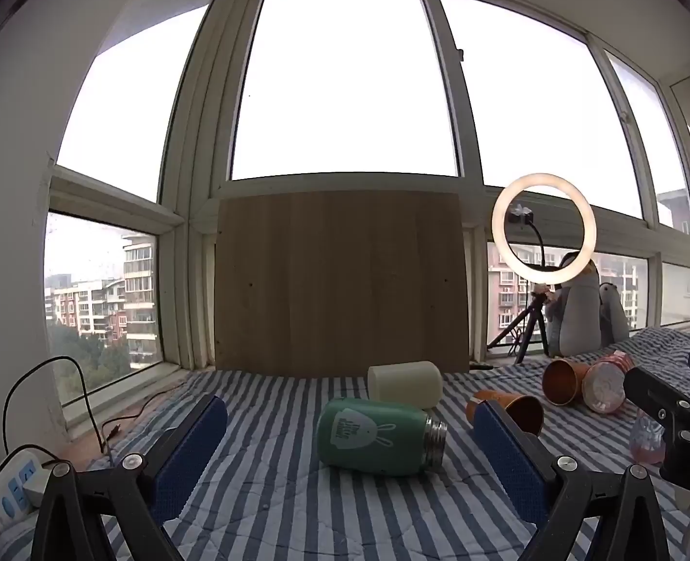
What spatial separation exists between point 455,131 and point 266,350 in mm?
713

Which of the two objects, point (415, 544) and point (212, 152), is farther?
point (212, 152)

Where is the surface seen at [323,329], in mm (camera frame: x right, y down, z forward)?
(-44, 98, 595)

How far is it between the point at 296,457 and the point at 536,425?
27.4cm

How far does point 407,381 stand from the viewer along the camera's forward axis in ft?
1.250

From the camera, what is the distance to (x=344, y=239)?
0.621 m

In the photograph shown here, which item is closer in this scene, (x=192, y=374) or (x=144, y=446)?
(x=144, y=446)

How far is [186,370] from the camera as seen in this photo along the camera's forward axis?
625 mm

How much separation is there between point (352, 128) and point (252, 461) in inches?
28.94

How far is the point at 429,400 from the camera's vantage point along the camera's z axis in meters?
0.385

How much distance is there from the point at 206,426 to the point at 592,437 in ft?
1.341

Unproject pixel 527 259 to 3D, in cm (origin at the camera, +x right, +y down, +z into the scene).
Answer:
(44.7, -6.2, 63.7)

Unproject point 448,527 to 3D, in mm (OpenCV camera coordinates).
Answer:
(81, 189, 162)

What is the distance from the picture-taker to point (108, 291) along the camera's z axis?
0.451 metres

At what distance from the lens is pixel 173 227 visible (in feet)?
2.061

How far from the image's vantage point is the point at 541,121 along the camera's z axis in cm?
71.7

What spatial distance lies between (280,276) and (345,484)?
44.6 cm

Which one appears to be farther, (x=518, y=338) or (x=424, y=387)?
(x=518, y=338)

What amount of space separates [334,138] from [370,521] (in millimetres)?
758

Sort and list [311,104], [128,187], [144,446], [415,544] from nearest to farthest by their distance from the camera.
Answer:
[415,544] < [144,446] < [128,187] < [311,104]

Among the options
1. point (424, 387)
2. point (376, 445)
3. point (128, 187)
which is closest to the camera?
point (376, 445)

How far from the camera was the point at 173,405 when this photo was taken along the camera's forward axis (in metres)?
0.391

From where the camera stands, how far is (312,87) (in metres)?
0.699
